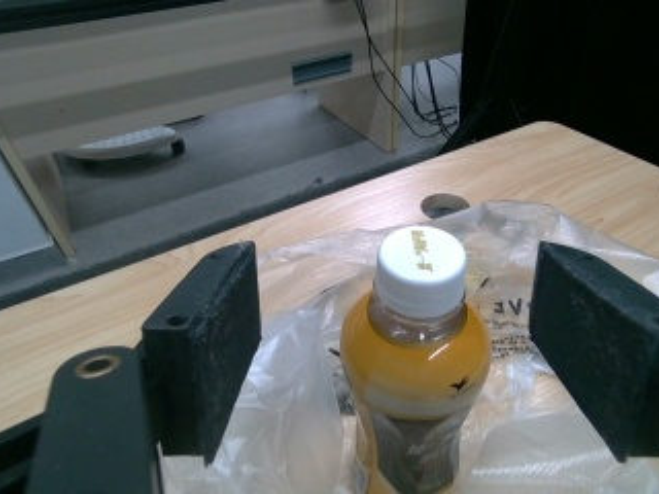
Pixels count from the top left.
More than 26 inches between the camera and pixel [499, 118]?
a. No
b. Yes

b.

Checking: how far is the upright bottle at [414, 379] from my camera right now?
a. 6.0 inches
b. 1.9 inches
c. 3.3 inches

a.

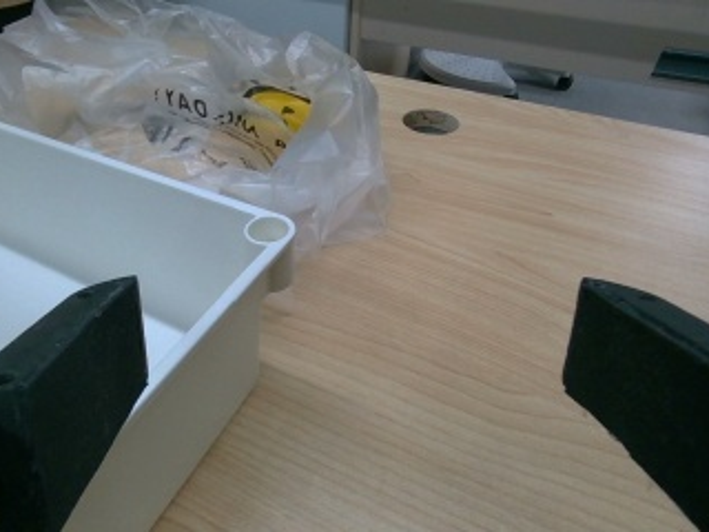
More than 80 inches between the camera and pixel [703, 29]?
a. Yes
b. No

b.

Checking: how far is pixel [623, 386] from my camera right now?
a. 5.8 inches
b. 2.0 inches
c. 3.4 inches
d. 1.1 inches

c.

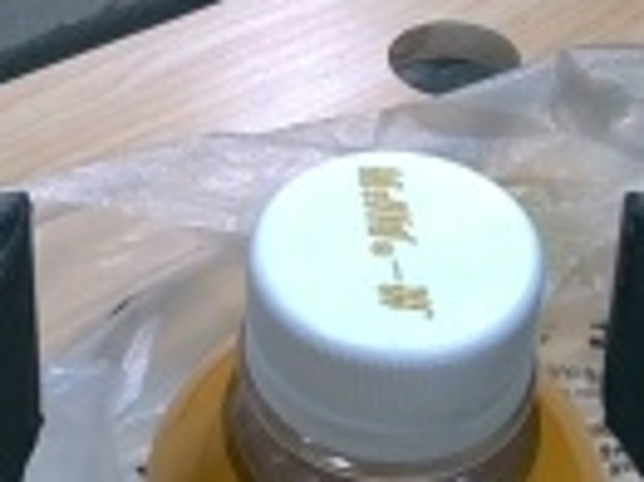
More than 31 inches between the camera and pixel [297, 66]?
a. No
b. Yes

a.

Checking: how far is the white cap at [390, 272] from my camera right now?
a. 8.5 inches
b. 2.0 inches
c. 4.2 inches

c.

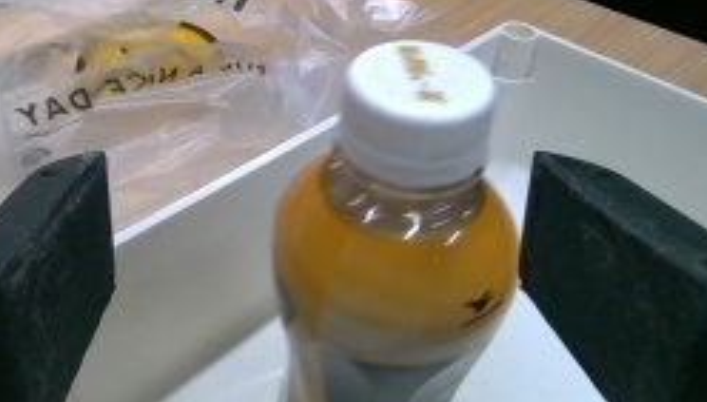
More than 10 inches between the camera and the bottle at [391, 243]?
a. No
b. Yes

a.

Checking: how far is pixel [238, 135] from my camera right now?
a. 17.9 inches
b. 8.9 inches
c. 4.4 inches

b.

